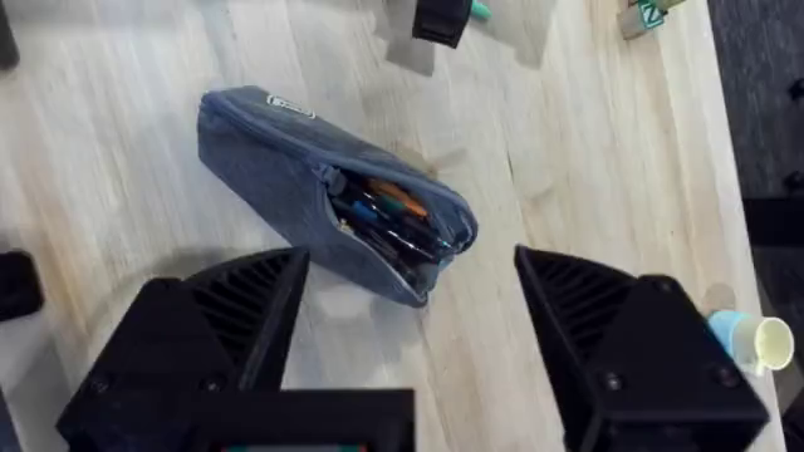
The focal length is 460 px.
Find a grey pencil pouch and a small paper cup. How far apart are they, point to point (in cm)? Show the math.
Grey pencil pouch: at (315, 188), depth ≈ 32.1 cm
Small paper cup: at (750, 338), depth ≈ 49.1 cm
Gap in the image plane ≈ 45.6 cm
Depth gap = 49.1 - 32.1 = 17.0 cm
Total distance = √(gap in the image plane² + depth gap²) = √(45.6² + 17.0²) = 48.7 cm
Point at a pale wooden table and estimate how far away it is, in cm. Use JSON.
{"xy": [565, 165], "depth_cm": 48.6}
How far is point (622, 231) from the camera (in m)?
0.511
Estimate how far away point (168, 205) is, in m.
0.365
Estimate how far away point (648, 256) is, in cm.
52.3
